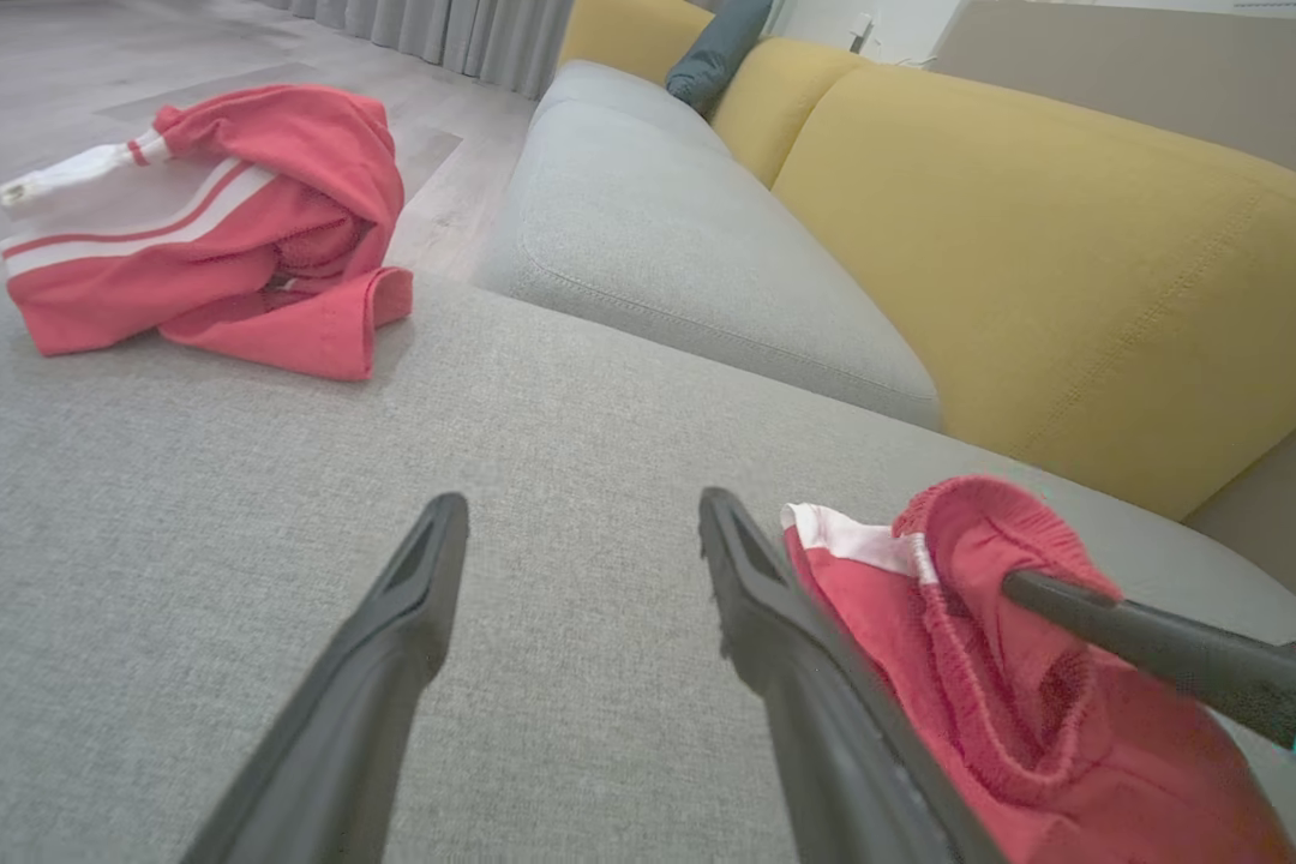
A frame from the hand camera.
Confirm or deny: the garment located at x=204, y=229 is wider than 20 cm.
No.

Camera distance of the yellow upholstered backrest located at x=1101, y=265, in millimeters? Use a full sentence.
From the lens, the yellow upholstered backrest located at x=1101, y=265 is about 592 mm away.

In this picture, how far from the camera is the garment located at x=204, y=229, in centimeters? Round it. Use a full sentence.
In camera coordinates, the garment located at x=204, y=229 has a depth of 25 cm.

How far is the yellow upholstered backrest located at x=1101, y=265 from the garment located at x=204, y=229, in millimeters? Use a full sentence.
The actual distance between the yellow upholstered backrest located at x=1101, y=265 and the garment located at x=204, y=229 is close to 793 mm.

